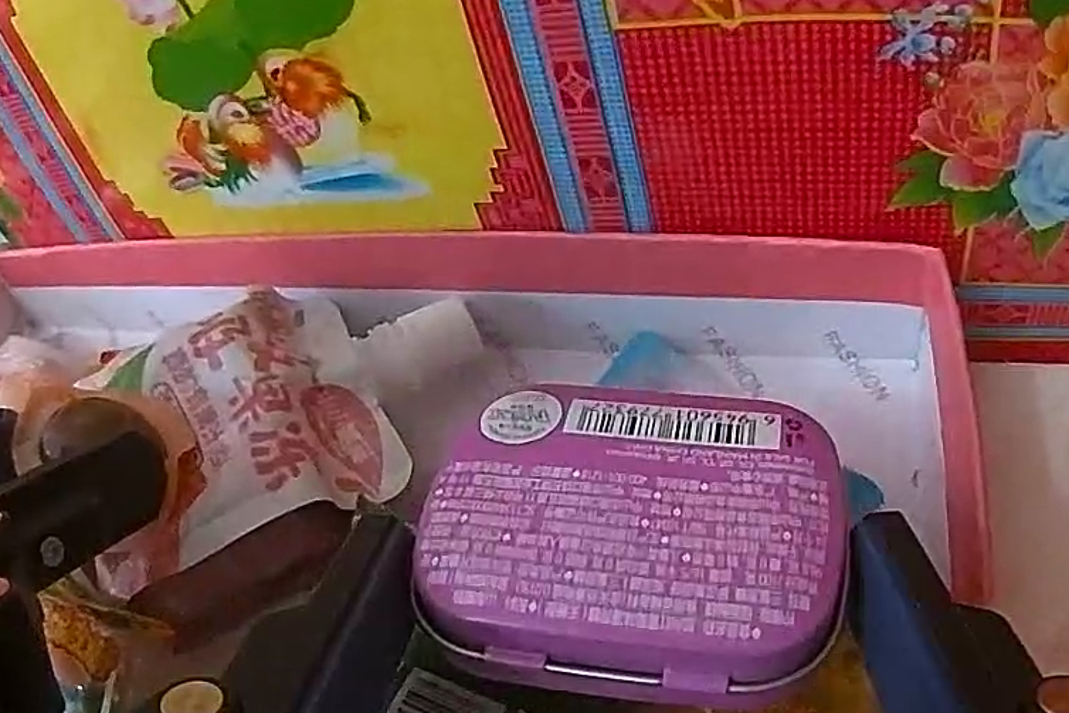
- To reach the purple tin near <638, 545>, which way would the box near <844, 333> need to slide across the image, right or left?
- Left
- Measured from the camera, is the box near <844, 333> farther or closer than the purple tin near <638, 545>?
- Farther
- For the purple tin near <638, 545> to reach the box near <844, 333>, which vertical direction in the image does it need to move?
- Up
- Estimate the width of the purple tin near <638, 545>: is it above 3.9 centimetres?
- Yes
